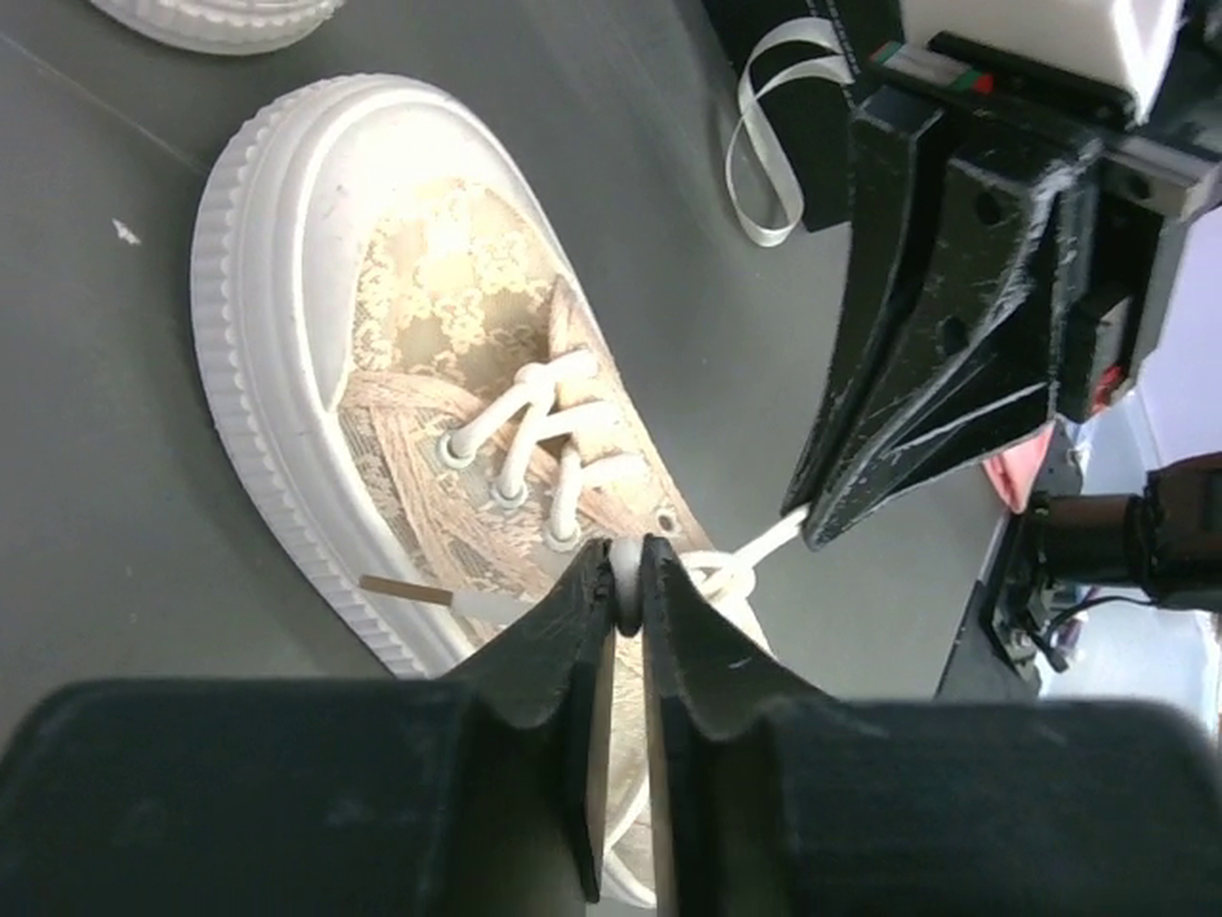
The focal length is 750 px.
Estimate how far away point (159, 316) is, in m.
0.178
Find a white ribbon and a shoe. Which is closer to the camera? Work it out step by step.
White ribbon: pixel (808, 29), depth ~ 30.1 cm
Shoe: pixel (430, 425), depth ~ 17.2 cm
Compare the depths: 17.2 < 30.1
Answer: shoe
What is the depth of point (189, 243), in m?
0.183
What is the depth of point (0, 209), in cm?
15.9
